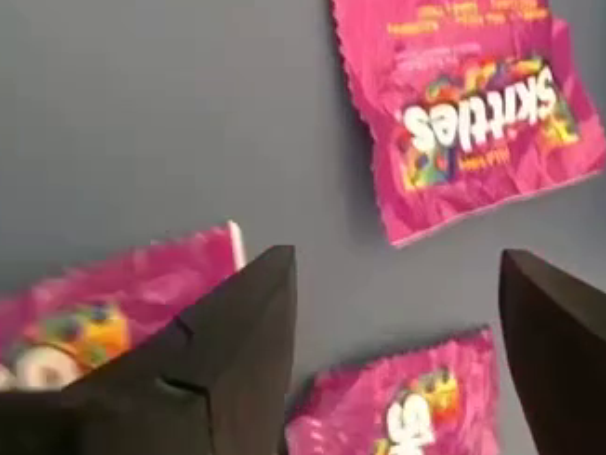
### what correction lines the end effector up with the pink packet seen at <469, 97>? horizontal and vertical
I'd say 2 cm right and 2 cm up.

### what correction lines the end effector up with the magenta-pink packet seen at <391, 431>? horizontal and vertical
I'd say 0 cm left and 5 cm down.

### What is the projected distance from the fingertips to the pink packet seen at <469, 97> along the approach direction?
Roughly 5 cm.

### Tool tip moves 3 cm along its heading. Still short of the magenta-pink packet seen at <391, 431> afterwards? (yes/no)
No

